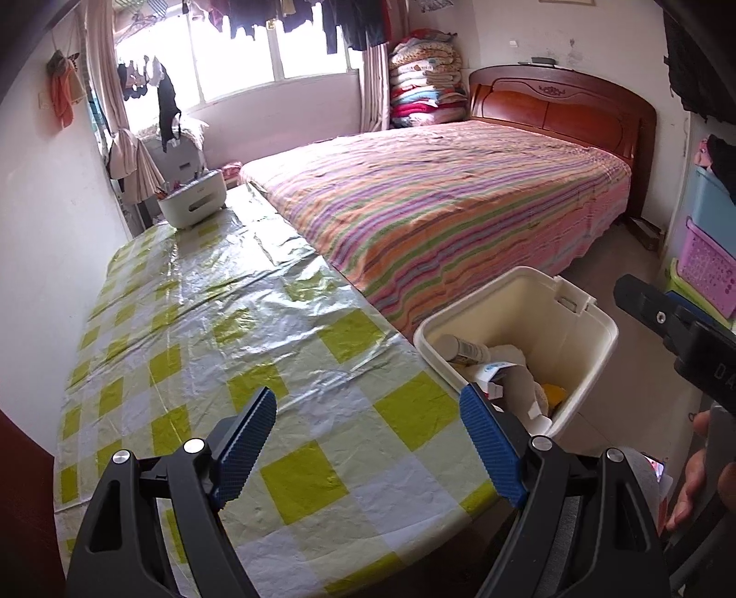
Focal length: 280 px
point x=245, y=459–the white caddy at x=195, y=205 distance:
31 in
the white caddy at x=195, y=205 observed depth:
25 in
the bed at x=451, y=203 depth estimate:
20 in
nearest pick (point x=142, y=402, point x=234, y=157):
point x=142, y=402
